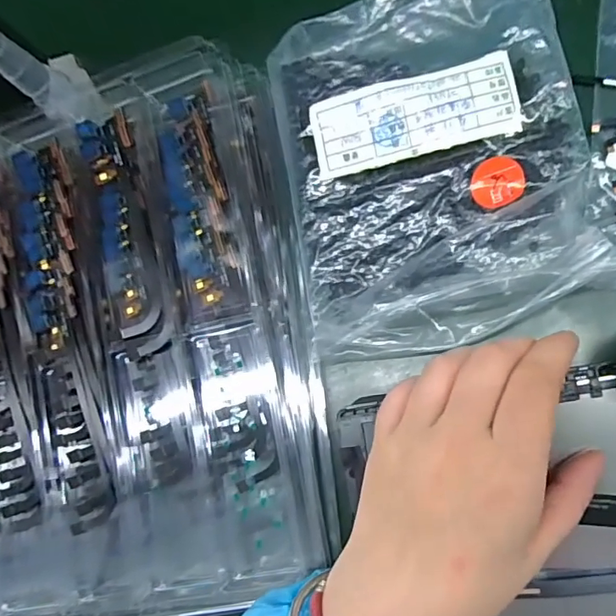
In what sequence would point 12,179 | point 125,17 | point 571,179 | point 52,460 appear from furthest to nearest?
point 125,17 > point 12,179 > point 52,460 > point 571,179

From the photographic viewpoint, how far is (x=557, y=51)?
0.245 m

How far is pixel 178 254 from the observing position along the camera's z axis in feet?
0.872

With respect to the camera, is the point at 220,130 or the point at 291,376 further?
the point at 220,130

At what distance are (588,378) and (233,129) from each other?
0.705 feet

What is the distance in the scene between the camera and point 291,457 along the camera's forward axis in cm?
23.7

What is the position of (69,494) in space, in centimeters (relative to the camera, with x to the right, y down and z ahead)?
(-12.1, 9.7, 26.0)

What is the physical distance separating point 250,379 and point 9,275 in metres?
0.144

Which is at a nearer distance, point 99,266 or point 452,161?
point 452,161

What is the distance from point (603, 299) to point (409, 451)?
0.409 feet

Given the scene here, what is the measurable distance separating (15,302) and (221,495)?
149 mm

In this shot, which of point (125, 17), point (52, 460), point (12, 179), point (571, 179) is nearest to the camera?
point (571, 179)

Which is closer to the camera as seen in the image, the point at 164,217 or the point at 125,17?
the point at 164,217

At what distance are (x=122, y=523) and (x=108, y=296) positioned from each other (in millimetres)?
116

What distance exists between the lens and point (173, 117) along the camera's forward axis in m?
0.283

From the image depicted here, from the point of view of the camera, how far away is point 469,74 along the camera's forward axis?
0.252 m

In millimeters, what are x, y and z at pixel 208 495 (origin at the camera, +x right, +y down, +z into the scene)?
(-50, 95, 246)

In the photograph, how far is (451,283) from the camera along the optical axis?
0.247 meters

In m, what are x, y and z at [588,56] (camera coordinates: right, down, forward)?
(0.134, -0.116, 0.247)

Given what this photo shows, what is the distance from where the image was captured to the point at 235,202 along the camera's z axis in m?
0.271

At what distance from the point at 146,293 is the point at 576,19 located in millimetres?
249

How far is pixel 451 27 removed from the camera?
277 mm

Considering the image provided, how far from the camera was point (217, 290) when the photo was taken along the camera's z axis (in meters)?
0.261
